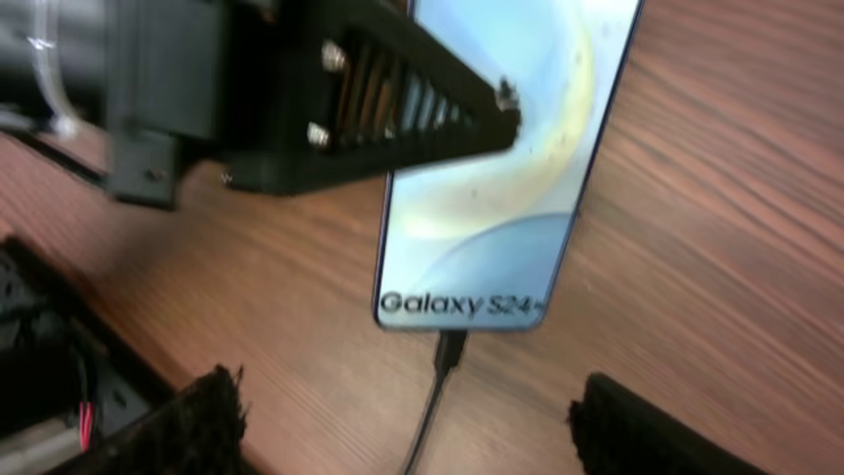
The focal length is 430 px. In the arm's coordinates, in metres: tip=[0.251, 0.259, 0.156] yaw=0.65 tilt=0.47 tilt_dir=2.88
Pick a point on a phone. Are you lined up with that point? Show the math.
Phone: at (479, 210)
Where the gripper would land: (480, 308)
Offset right in the image ≈ 0.002 m
Offset up in the image ≈ 0.040 m
Image right, in the arm's axes = (cos(yaw), sin(yaw)) = (cos(0.65), sin(0.65)) = (0.796, 0.605)
Image up, in the arm's axes = (-sin(yaw), cos(yaw)) = (-0.605, 0.796)
Move = offset right × image right + offset up × image up = 0.002 × (0.796, 0.605) + 0.040 × (-0.605, 0.796) = (-0.023, 0.033) m
Goal = tip + move = (0.251, 0.259) + (-0.023, 0.033) = (0.228, 0.292) m
Distance to move = √((-0.023)² + 0.033²) = 0.040 m
Lined up (within 0.02 m)? 0.040 ≥ 0.02, so no
